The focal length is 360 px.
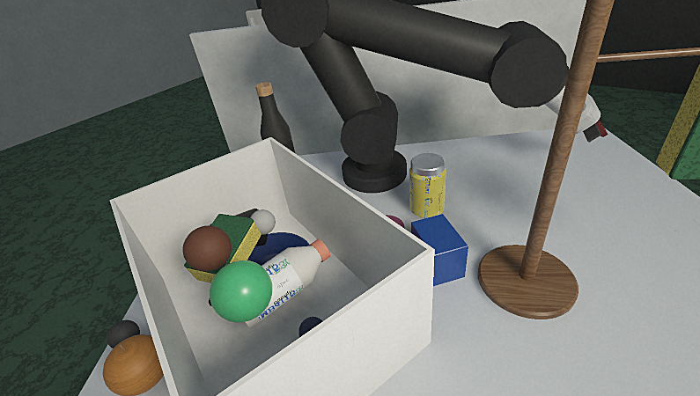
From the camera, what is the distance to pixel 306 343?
0.990 feet

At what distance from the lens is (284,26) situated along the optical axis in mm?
580

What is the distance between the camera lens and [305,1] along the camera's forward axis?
0.553 m

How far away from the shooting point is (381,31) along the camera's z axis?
0.570 meters

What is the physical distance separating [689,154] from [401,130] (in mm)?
749

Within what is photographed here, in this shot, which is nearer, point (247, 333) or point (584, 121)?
point (247, 333)

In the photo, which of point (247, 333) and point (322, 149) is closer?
point (247, 333)

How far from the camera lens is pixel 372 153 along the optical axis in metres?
0.700

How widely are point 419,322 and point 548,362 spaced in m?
0.166

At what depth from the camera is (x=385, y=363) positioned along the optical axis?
409mm

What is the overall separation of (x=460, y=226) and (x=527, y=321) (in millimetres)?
202

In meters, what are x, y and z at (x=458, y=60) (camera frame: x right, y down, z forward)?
(0.175, -0.223, 0.572)

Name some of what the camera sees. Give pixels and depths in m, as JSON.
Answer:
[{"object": "box", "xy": [444, 246], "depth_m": 0.508}, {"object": "ball", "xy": [121, 332], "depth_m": 0.489}]

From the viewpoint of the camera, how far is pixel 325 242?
61.8cm

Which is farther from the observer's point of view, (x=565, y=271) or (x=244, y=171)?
(x=244, y=171)

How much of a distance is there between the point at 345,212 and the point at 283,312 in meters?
0.178

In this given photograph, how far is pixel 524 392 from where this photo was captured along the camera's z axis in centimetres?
40.4

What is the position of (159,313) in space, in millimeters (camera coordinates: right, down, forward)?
(-205, 125, 386)
